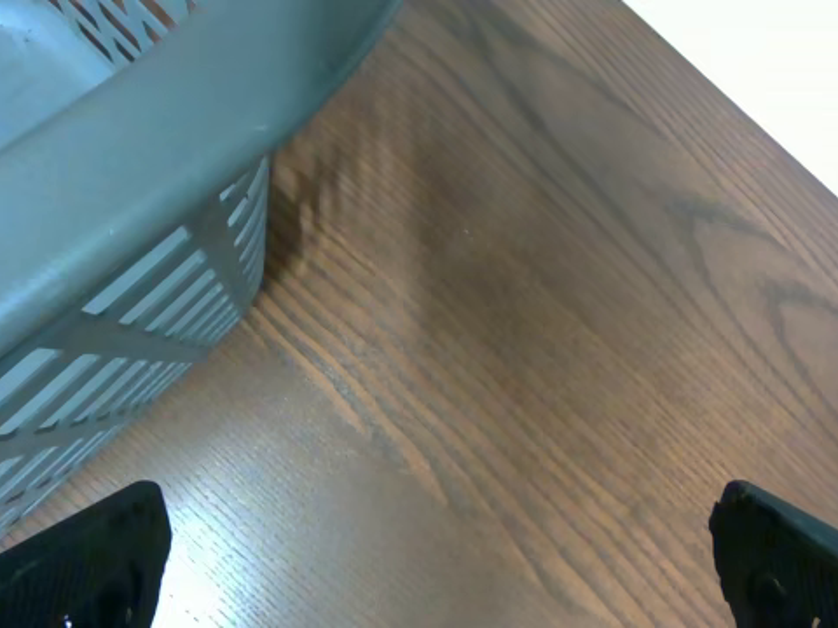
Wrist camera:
What's the along-axis gap between the gripper tips and the grey slatted plastic basket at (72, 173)? [m]
0.01 metres.
Looking at the image, how far left or right of the fingertips is the grey slatted plastic basket?
Options: left by 0.05 metres | right by 0.05 metres
left by 0.05 metres
